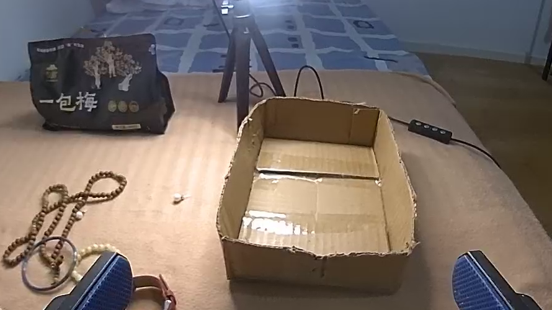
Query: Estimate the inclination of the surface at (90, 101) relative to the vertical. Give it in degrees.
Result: about 19°
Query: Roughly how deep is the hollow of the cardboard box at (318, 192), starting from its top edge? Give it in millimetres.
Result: about 57 millimetres
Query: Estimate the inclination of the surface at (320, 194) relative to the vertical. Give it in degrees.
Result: about 89°
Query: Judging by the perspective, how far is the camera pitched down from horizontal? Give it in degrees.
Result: about 35°
